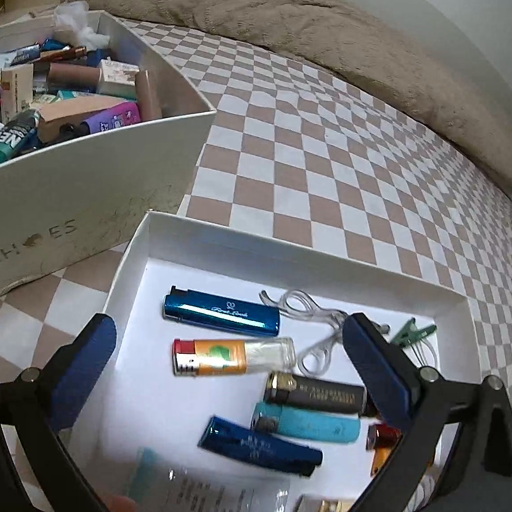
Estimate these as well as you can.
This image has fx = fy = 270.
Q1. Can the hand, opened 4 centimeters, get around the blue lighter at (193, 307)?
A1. Yep

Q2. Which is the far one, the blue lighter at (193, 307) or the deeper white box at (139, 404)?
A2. The blue lighter, I'd say.

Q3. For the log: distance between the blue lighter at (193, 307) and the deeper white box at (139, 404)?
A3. About 2.9 inches, straight-line.

